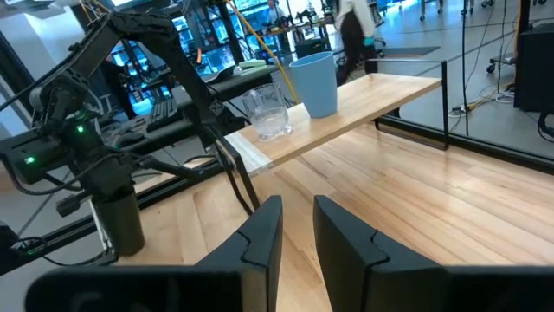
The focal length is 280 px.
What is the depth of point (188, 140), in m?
1.16
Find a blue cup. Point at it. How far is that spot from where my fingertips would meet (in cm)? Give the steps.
Where the fingertips would meet: at (302, 205), depth ≈ 10.9 cm
Blue cup: at (312, 69), depth ≈ 47.4 cm
Ahead = object depth − fingertip depth = 47.4 − 10.9 = 36.5 cm
Right of the fingertips ≈ 5.3 cm
Down from the fingertips ≈ -16.7 cm
Straight-line distance = √(ahead² + right² + down²) = √(36.5² + 5.3² + (-16.7)²) = 40.5 cm
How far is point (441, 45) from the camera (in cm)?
347.6
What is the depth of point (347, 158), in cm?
66.0
